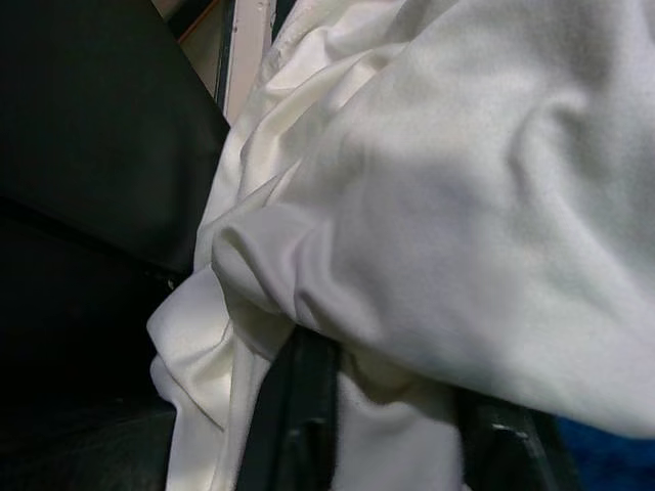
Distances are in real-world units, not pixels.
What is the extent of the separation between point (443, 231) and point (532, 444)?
34 mm

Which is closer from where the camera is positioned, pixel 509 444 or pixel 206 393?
pixel 509 444

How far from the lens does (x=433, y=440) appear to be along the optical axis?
7.4cm

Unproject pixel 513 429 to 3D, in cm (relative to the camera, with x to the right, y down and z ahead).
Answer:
(2.7, 2.7, 6.2)

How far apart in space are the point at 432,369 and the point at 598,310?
2.6 centimetres

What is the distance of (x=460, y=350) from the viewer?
0.206ft

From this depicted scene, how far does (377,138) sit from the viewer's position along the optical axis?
8.6 cm

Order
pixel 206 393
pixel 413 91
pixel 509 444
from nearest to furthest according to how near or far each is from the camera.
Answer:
pixel 509 444
pixel 413 91
pixel 206 393

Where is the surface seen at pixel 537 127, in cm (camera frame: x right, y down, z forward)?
(3.5, -2.0, 7.0)

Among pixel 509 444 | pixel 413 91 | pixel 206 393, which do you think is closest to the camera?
pixel 509 444

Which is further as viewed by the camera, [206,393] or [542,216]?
[206,393]

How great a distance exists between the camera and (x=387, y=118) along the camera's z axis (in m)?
0.09

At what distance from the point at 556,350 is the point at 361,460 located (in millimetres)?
40

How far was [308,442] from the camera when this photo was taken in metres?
0.07

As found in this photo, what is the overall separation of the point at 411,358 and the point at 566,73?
5.5 centimetres

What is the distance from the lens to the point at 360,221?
77 millimetres

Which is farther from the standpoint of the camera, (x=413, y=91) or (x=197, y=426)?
(x=197, y=426)

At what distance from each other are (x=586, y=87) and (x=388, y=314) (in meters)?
0.05

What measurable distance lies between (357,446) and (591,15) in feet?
0.28

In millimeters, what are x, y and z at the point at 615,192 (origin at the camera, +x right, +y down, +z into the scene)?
(43, -8, 63)

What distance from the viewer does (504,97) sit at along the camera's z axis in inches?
3.04

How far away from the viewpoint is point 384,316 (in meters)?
0.07

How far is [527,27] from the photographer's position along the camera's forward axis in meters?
0.08
